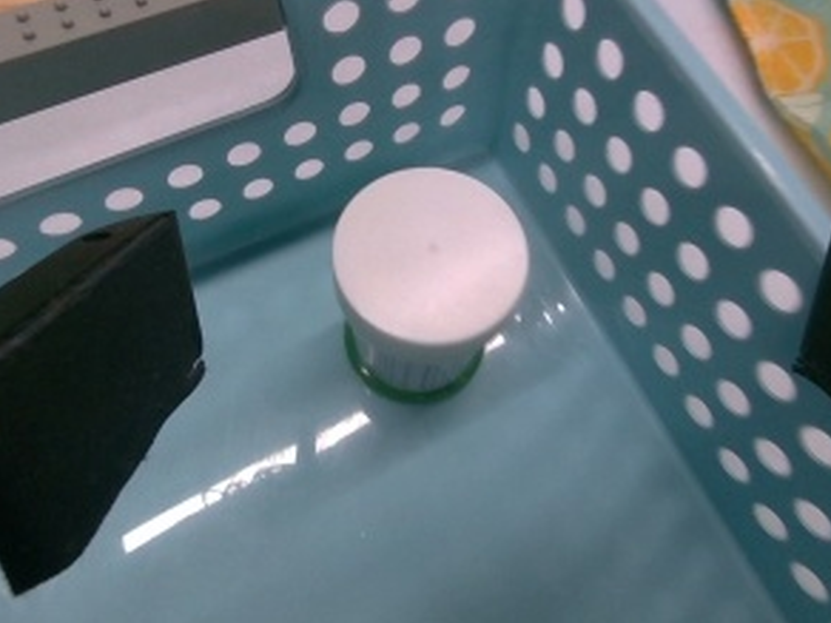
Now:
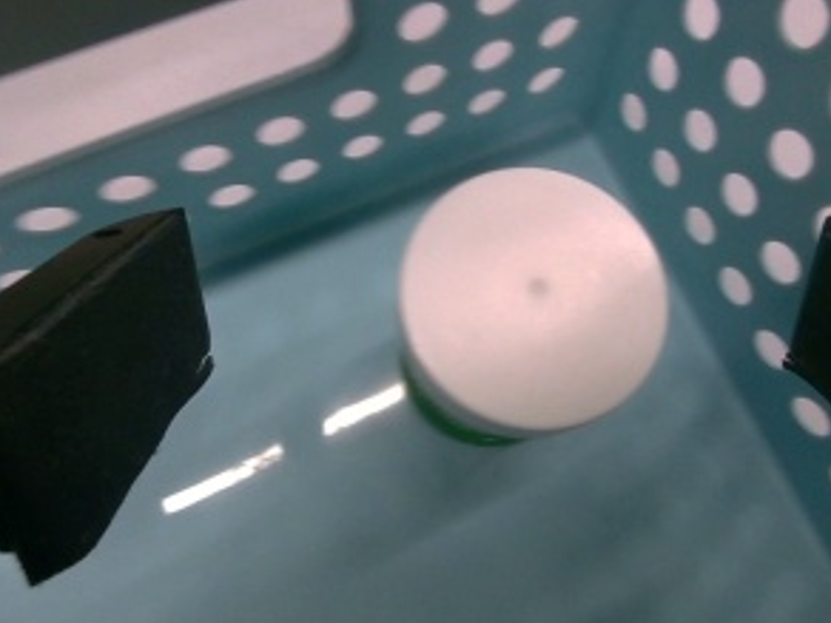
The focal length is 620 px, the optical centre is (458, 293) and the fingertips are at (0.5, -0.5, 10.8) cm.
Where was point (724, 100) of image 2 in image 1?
[575, 121]
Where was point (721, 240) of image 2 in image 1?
[589, 229]
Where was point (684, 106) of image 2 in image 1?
[552, 129]
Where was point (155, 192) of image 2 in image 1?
[145, 203]
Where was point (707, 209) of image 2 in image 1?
[577, 205]
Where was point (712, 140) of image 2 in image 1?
[573, 152]
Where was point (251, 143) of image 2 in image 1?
[221, 164]
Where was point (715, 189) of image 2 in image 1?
[580, 189]
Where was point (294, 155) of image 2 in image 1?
[255, 175]
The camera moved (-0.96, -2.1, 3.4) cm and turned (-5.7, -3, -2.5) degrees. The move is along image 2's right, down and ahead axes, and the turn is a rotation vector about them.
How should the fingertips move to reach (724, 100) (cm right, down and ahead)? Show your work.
Match in image 1: (575, 121)
Lens distortion: small
Without the rotation = (575, 121) rotated by (5.7, 3, 2.5) degrees = (623, 56)
Parallax in x = 623 - 724 = -101 px
Pixels from centre = 623 - 458 = 165 px
Depth = (focal length · move right - pixels from centre · move ahead) / parallax = (620 · (-0.96) - 165 · 3.4) / (-101) = (-595.2 - 561) / (-101) = -1156.2 / (-101) = 11.4 cm
Right of the camera = (x - centre x) · depth / focal length = (724 - 458) · 11.4 / 620 = 4.9 cm
Down from the camera = (y - centre y) · depth / focal length = (100 - 293) · 11.4 / 620 = -3.5 cm
From the fingertips = (right, down, depth) - fingertips = (4.9, -3.5, 11.4) - (0.5, -0.5, 10.8) = (4.4, -3.0, 0.6) cm
Would closing now pinch that exact spot? no
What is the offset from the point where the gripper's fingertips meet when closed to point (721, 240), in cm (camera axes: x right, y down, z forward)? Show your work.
Match in image 1: (589, 229)
Lens distortion: small
Without the rotation = (589, 229) rotated by (5.7, 3, 2.5) degrees = (630, 171)
Parallax in x = 630 - 721 = -91 px
Pixels from centre = 630 - 458 = 172 px
Depth = (focal length · move right - pixels from centre · move ahead) / parallax = (620 · (-0.96) - 172 · 3.4) / (-91) = (-595.2 - 584.8) / (-91) = -1180 / (-91) = 13.0 cm
Right of the camera = (x - centre x) · depth / focal length = (721 - 458) · 13.0 / 620 = 5.5 cm
Down from the camera = (y - centre y) · depth / focal length = (240 - 293) · 13.0 / 620 = -1.1 cm
From the fingertips = (right, down, depth) - fingertips = (5.5, -1.1, 13.0) - (0.5, -0.5, 10.8) = (5.0, -0.6, 2.2) cm
Would closing now pinch that exact spot? no
